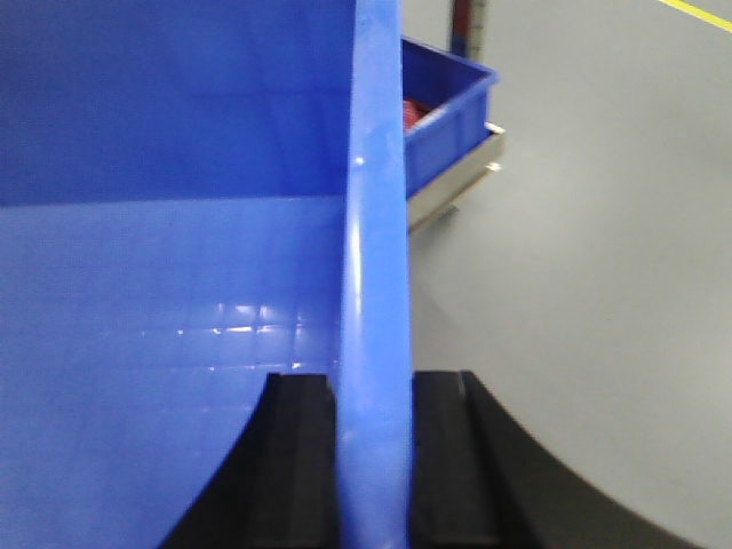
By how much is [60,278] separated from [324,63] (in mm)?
196

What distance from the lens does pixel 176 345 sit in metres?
0.30

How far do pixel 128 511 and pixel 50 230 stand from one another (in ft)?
0.56

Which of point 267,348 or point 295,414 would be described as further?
point 267,348

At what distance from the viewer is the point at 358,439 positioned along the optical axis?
0.10 meters

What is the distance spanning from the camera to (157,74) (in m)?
0.28

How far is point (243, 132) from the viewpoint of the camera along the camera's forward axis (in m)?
0.29

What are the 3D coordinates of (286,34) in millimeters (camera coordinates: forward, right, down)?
(288, -39, -113)

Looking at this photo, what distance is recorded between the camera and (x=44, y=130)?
0.33 m

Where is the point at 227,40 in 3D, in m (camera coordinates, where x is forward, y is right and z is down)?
(0.286, -0.069, -0.109)

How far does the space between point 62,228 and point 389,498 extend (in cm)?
30.5

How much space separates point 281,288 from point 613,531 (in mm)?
260

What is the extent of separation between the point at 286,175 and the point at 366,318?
0.22 m

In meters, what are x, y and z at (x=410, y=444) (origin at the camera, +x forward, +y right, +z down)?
(0.103, 0.008, 0.034)

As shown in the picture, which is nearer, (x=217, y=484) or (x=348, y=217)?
(x=217, y=484)

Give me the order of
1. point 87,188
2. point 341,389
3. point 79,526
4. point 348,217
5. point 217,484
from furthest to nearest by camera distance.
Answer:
1. point 87,188
2. point 79,526
3. point 348,217
4. point 341,389
5. point 217,484

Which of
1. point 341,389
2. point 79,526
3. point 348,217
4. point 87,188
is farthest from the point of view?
point 87,188

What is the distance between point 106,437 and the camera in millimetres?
285

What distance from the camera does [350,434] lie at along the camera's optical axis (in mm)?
103

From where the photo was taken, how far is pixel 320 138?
28.5cm

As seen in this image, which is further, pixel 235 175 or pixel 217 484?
pixel 235 175

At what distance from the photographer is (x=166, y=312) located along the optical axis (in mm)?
309

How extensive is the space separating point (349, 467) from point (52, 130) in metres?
0.30
